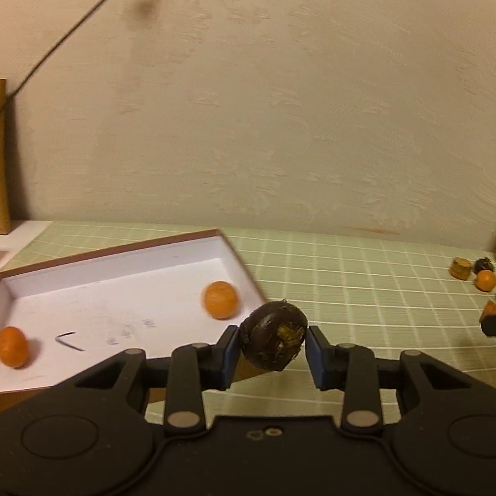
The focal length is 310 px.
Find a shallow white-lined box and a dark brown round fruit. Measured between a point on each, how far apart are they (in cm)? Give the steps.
Shallow white-lined box: pixel (119, 286), depth ≈ 34.7 cm
Dark brown round fruit: pixel (274, 335), depth ≈ 13.5 cm
Gap in the image plane ≈ 19.7 cm
Depth gap = 34.7 - 13.5 = 21.2 cm
Distance = sqrt(gap in the image plane^2 + depth gap^2) = sqrt(19.7^2 + 21.2^2) = 28.9 cm
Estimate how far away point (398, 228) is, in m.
0.503
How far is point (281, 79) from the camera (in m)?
0.398
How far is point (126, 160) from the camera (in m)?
0.473
